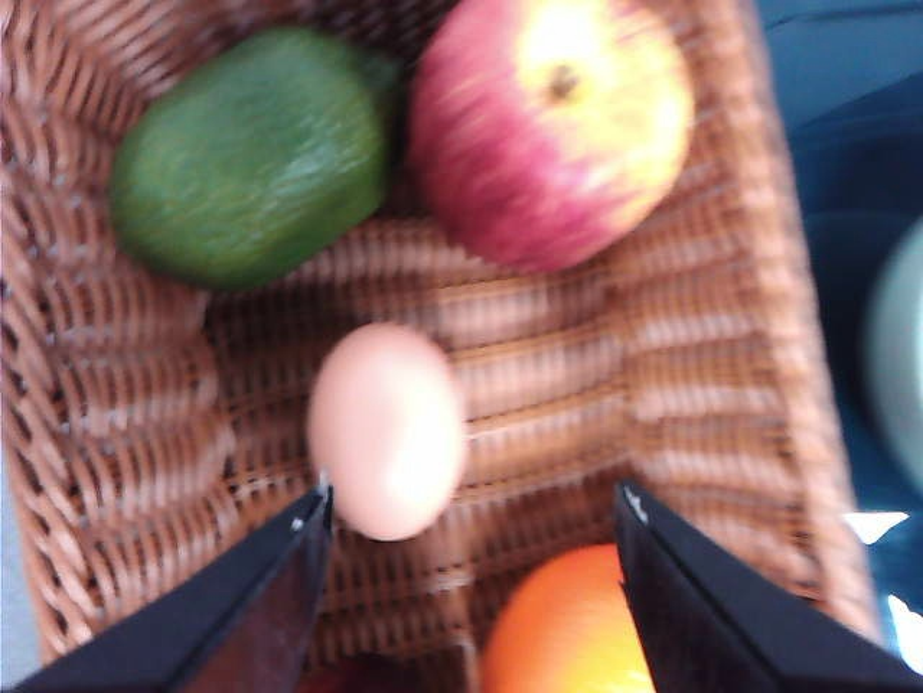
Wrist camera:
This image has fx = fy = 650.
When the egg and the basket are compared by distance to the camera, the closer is the egg.
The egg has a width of 43 mm.
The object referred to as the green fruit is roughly 84 mm long.
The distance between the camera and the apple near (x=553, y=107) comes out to 148 mm.
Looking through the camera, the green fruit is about 152 mm away.
